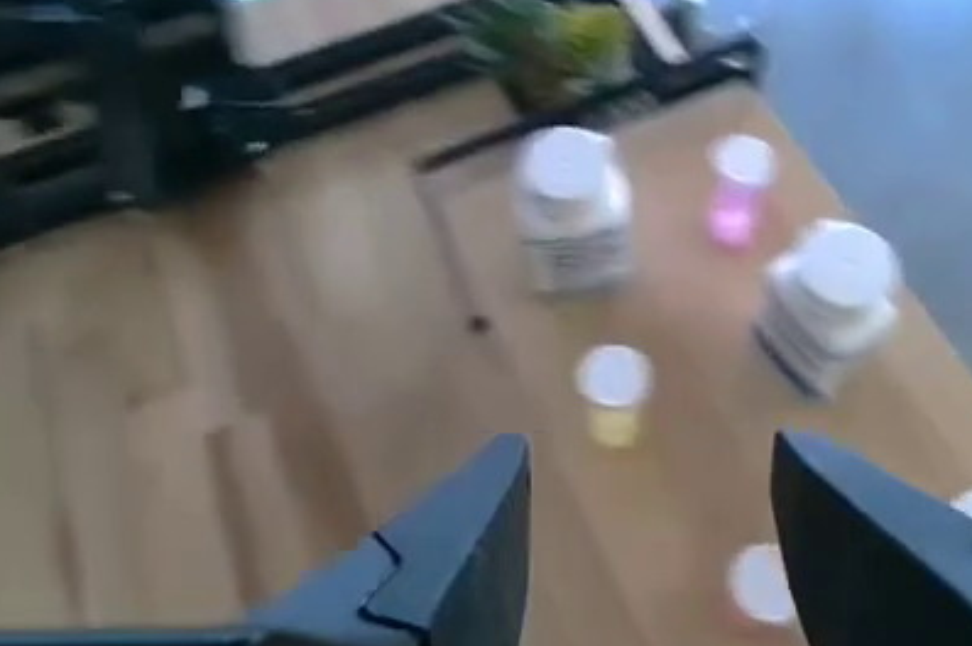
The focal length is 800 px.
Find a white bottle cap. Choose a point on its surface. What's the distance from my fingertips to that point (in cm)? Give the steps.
Where the fingertips would meet: at (663, 464), depth ≈ 10.9 cm
White bottle cap: at (848, 265), depth ≈ 31.2 cm
Ahead = object depth − fingertip depth = 31.2 − 10.9 = 20.3 cm
Right of the fingertips ≈ 9.2 cm
Down from the fingertips ≈ -4.3 cm
Total distance = √(ahead² + right² + down²) = √(20.3² + 9.2² + (-4.3)²) = 22.7 cm
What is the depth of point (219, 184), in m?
0.630
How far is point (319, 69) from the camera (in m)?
0.662
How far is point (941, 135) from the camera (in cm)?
173.3
